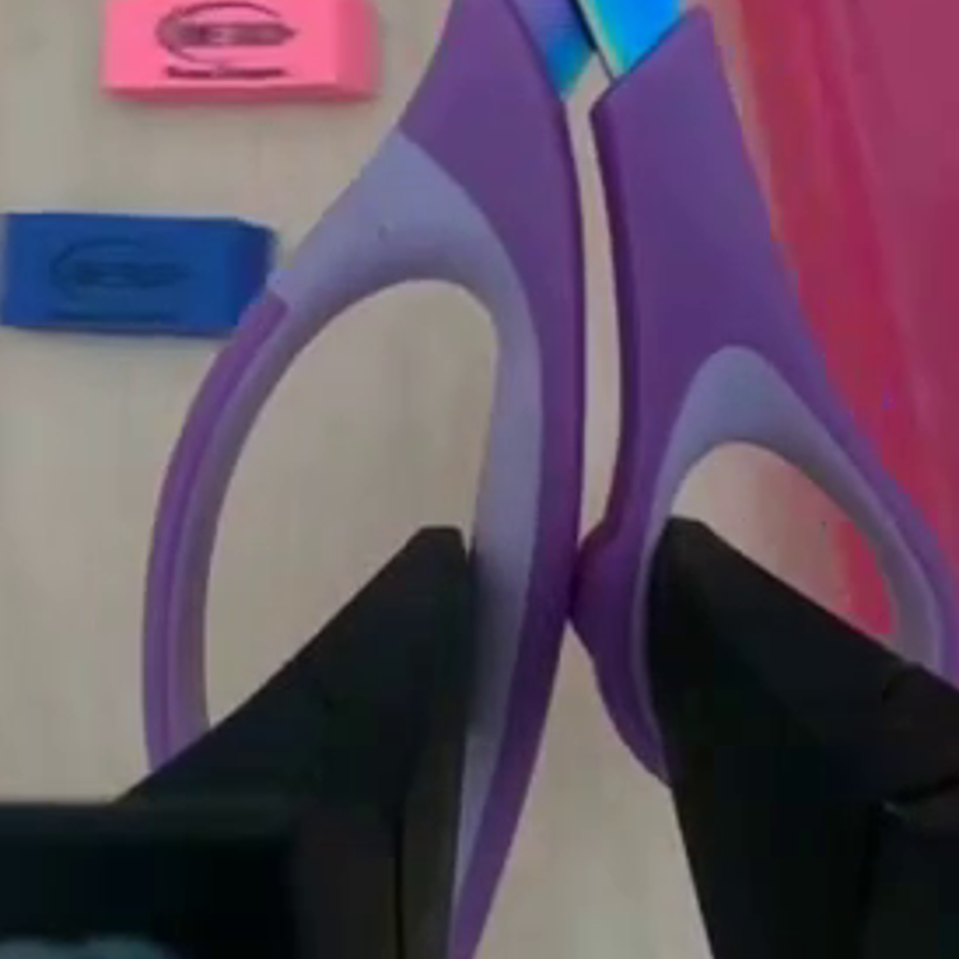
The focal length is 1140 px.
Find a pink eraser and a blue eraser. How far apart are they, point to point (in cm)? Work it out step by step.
Pink eraser: at (281, 40), depth ≈ 20.9 cm
Blue eraser: at (103, 274), depth ≈ 20.3 cm
Gap in the image plane ≈ 5.4 cm
Depth gap = 20.9 − 20.3 = 0.6 cm
Distance = √(gap in the image plane² + depth gap²) = √(5.4² + 0.6²) = 5.4 cm
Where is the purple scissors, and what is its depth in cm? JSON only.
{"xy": [460, 208], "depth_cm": 10.0}
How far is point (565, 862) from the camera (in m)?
0.189
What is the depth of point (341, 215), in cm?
10.2
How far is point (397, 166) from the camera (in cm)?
10.1
